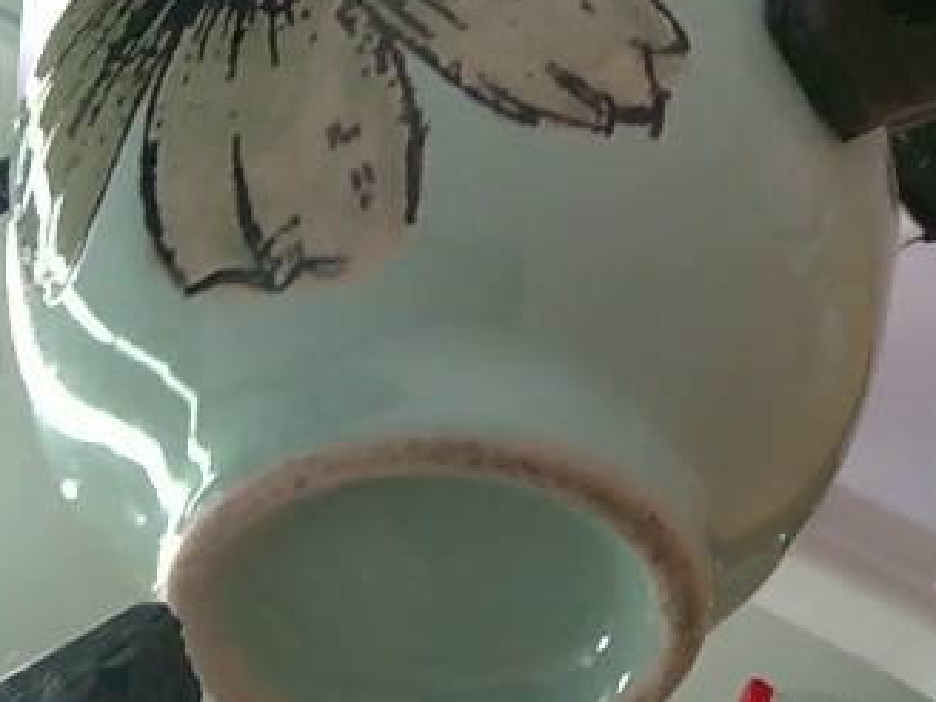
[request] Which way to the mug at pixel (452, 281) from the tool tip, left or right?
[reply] left
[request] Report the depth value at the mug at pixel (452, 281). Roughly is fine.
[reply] 10 cm
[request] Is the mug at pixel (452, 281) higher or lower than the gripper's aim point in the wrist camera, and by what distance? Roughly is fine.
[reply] up 3 cm
